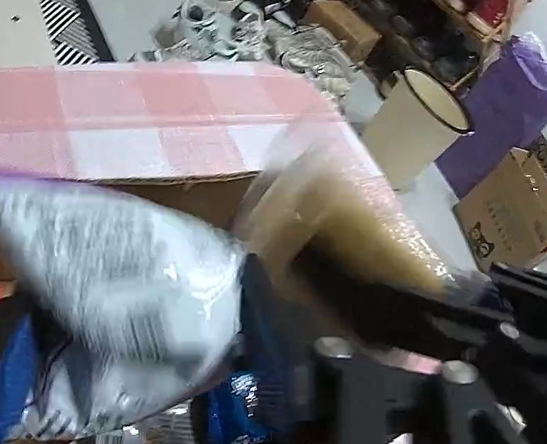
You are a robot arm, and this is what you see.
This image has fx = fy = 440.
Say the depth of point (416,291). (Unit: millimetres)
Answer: 135 mm
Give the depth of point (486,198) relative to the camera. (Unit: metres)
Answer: 1.313 m
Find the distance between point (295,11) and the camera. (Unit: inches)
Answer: 59.8 in
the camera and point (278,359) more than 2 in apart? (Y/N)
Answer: Y
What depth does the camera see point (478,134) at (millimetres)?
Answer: 1368 mm
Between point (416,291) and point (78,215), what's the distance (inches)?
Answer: 4.1 in
